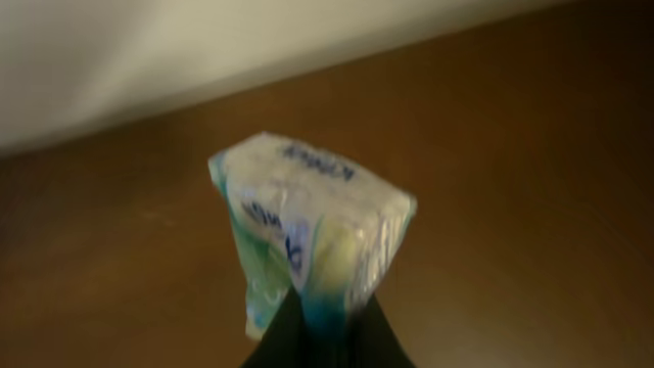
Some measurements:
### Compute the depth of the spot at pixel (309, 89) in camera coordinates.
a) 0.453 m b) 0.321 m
b

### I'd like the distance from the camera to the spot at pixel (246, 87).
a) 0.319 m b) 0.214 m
a

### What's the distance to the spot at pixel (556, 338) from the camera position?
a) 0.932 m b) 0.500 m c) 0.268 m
c

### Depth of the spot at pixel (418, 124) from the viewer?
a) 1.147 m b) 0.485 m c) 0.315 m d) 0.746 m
c

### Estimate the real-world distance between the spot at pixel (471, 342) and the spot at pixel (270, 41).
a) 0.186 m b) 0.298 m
b

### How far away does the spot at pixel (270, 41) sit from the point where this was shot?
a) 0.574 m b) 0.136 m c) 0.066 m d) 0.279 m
d

